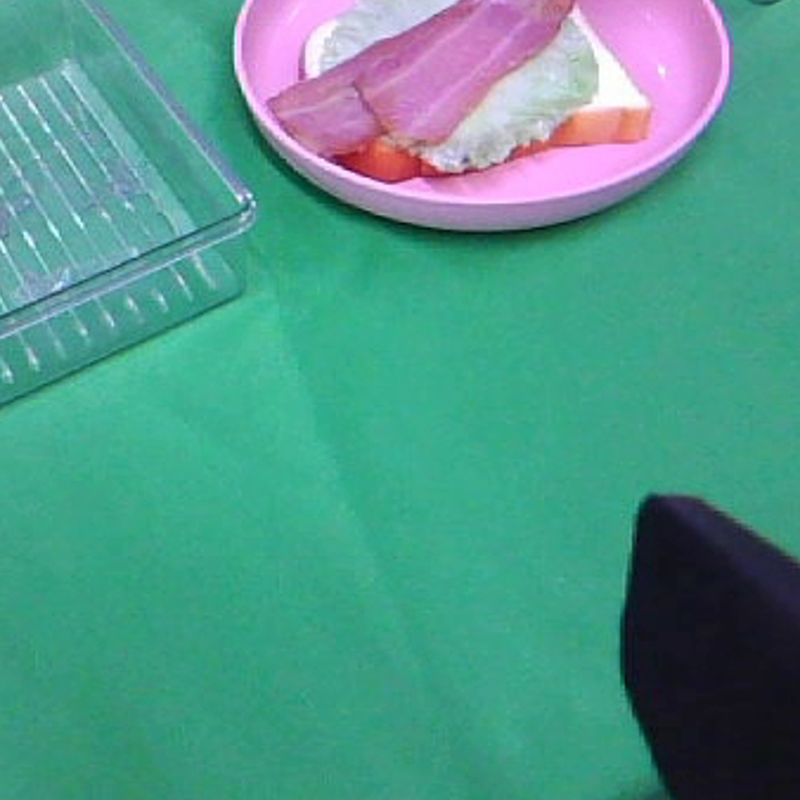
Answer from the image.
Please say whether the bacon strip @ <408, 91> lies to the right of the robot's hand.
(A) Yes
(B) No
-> A
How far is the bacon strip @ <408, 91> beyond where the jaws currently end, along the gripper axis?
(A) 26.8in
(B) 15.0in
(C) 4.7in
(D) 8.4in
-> B
